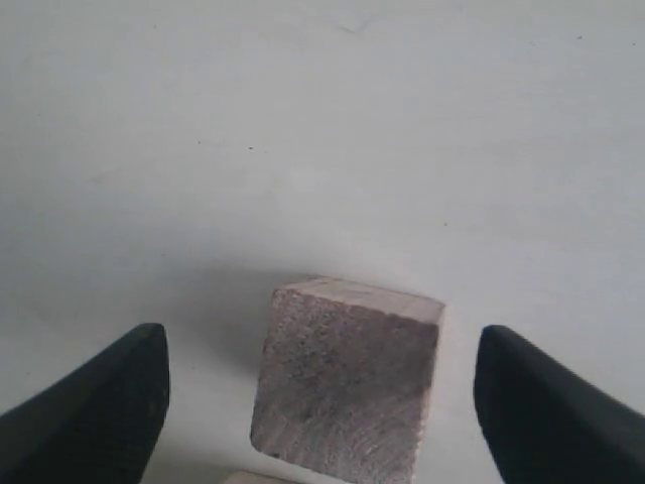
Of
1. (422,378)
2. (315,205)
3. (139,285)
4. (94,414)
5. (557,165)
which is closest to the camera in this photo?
(94,414)

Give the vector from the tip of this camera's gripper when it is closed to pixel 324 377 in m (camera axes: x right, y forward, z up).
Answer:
(0.001, 0.020, -0.012)

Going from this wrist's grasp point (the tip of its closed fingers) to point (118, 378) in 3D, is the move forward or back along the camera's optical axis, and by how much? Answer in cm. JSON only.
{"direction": "back", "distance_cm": 2.8}

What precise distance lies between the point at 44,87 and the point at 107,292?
0.325ft

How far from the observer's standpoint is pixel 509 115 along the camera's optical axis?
17.4 cm

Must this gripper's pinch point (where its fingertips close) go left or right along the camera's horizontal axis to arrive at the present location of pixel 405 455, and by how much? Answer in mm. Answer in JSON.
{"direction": "right", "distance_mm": 23}

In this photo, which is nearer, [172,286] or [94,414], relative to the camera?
[94,414]

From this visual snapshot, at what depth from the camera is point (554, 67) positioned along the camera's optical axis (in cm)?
17.0

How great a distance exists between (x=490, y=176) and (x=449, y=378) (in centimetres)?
7.3

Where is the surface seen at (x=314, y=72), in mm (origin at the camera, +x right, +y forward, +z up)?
(-2, 194, 58)

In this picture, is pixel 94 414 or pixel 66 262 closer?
pixel 94 414

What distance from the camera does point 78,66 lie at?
0.225 m

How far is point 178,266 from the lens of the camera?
0.209 metres

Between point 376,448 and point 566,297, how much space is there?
83 millimetres

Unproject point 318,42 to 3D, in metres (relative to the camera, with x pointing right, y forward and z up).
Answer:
(-0.001, 0.194, 0.070)

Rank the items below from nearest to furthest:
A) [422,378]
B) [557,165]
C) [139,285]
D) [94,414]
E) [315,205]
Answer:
1. [94,414]
2. [422,378]
3. [557,165]
4. [315,205]
5. [139,285]

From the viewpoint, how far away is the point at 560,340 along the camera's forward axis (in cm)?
16.8

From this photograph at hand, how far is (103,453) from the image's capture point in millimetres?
88

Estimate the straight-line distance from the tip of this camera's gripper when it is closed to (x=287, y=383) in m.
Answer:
0.029

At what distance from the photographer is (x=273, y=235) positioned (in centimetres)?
19.8

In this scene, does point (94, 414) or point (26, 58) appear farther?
point (26, 58)

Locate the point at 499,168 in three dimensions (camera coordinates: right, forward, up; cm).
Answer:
(6.2, 17.4, 1.9)

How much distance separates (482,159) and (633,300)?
0.217 ft

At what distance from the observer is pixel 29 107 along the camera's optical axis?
23.2 centimetres

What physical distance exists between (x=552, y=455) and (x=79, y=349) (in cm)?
20.2

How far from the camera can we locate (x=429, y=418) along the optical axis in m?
0.179

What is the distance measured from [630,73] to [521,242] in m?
0.065
